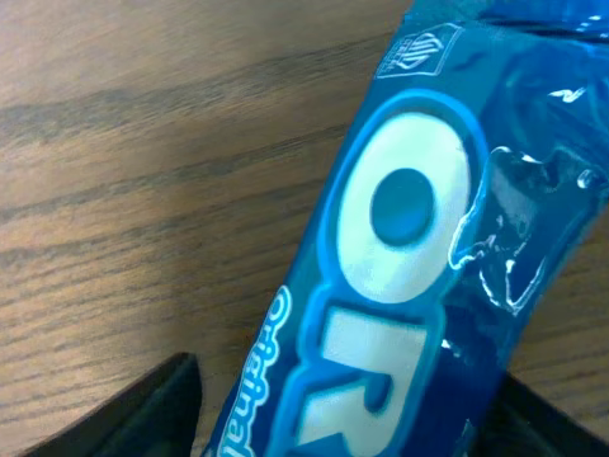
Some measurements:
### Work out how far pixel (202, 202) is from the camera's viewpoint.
Roughly 11.3 cm from the viewpoint.

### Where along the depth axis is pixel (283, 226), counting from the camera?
That's 10.9 cm.

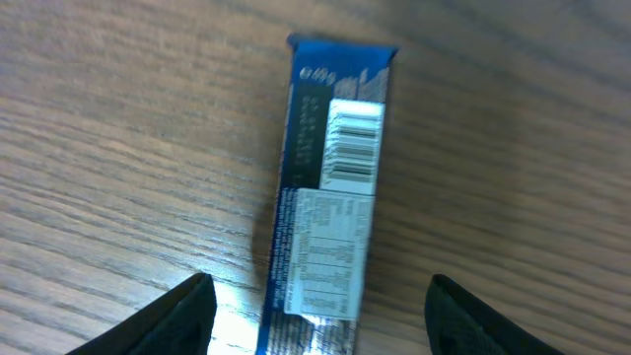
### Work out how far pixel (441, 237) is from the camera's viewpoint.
Roughly 12.4 cm from the viewpoint.

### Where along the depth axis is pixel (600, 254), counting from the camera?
That's 12.3 cm.

